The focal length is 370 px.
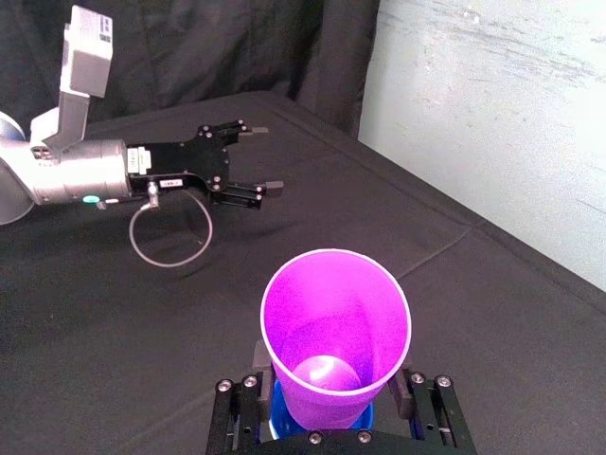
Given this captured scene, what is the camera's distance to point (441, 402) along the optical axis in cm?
14.7

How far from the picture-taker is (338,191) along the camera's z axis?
56.6cm

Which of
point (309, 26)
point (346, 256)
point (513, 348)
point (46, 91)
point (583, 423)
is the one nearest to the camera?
point (346, 256)

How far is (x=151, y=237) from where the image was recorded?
0.471 metres

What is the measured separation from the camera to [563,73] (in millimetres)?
613

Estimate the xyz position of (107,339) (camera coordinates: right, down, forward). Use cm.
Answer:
(-19.3, 10.3, 35.8)

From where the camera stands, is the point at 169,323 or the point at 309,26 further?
the point at 309,26

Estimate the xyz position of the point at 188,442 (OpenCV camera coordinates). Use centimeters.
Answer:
(-9.3, 16.6, 29.3)

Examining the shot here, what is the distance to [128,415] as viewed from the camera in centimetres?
30.6

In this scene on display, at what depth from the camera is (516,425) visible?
31.4 centimetres

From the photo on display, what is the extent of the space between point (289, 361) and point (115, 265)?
0.317 meters

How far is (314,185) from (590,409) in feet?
1.362

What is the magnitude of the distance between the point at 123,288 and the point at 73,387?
112 millimetres

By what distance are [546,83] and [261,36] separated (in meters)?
0.553

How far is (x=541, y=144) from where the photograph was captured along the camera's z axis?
681 mm

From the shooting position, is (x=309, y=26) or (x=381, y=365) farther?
(x=309, y=26)

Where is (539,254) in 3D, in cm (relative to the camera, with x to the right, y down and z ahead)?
(30.0, 2.7, 47.7)

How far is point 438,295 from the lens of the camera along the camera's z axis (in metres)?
0.419

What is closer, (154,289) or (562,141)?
(154,289)

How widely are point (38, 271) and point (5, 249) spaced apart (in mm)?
66

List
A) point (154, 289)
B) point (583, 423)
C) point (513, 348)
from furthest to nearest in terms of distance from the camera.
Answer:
point (154, 289) > point (513, 348) > point (583, 423)

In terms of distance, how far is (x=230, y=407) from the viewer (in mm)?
146

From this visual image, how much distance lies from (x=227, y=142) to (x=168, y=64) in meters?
0.432
